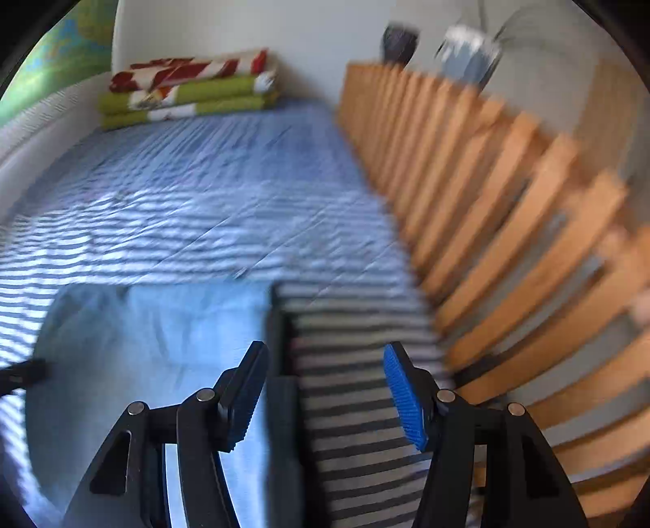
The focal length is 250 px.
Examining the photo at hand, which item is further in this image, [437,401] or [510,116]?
[510,116]

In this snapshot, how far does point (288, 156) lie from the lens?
0.542 m

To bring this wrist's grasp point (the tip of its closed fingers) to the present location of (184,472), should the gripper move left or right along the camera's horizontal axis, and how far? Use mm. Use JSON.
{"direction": "left", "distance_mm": 33}

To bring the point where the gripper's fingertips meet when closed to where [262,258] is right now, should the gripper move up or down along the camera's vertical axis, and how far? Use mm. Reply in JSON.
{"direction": "up", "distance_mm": 68}

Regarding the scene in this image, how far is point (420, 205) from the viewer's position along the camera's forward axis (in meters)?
0.344

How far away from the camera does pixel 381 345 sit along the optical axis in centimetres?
25.1

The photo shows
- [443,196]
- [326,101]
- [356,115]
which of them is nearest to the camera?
[443,196]

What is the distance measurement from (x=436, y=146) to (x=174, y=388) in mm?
412

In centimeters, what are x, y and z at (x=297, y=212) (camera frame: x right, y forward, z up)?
(-4.4, 37.8, 11.0)

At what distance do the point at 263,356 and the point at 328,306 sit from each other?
6.94 inches

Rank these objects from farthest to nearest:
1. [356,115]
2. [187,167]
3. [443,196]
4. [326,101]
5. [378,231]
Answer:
1. [326,101]
2. [356,115]
3. [187,167]
4. [378,231]
5. [443,196]

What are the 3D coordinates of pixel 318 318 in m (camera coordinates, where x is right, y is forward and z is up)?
(-0.008, 0.260, -0.035)

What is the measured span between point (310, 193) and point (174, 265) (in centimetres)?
25.5

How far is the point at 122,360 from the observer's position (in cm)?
16.2

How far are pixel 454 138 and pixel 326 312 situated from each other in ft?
0.892

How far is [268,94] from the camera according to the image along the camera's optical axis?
78.7 centimetres

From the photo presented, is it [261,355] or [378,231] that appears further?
[378,231]

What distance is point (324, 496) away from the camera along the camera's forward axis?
0.150 m

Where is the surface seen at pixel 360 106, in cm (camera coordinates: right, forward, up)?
(9.8, 59.1, 51.0)

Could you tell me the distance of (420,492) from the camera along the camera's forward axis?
6.18 inches

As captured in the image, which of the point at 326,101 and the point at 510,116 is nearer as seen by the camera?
the point at 510,116

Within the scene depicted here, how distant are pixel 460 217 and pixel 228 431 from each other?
30.2 cm

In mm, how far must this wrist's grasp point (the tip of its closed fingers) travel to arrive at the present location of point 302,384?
100

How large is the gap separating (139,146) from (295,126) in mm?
525

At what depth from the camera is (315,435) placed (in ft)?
0.604

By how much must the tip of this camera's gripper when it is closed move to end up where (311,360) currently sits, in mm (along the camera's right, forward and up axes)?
(-14, 99, -35)

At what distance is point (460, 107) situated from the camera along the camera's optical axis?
9.09 inches
